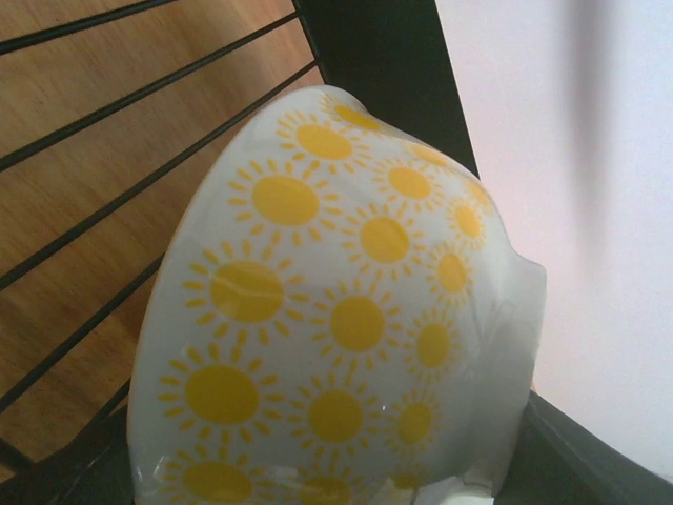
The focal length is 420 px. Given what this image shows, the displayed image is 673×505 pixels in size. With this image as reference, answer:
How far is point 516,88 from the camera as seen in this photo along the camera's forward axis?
0.977ft

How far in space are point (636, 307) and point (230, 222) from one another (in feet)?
1.468

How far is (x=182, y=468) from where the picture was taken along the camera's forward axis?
66 mm

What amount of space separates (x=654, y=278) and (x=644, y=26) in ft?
0.711

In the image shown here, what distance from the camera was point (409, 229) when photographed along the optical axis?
2.85 inches

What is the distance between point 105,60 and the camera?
11.2 centimetres

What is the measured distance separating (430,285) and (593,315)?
0.432 meters

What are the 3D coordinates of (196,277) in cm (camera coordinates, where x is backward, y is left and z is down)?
(-6.3, 2.1, 0.4)

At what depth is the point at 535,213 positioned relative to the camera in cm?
36.5

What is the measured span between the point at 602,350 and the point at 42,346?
0.513m

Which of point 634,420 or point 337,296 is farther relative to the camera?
point 634,420

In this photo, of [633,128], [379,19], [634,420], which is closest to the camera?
[379,19]

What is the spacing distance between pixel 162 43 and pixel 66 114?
3.9cm

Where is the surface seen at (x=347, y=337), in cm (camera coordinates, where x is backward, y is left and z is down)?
(-6.7, -0.2, 1.4)

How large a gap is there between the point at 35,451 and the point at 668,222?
40.3 cm

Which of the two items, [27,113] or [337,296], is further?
[27,113]

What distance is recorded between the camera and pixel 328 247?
0.067 m

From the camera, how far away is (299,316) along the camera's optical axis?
0.065 meters

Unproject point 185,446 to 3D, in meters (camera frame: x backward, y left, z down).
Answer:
(-0.066, 0.024, 0.032)

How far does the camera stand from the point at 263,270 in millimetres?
65

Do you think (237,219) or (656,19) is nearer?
(237,219)

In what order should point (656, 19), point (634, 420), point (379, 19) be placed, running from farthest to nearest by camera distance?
point (634, 420) → point (656, 19) → point (379, 19)

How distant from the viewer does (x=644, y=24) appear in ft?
0.791
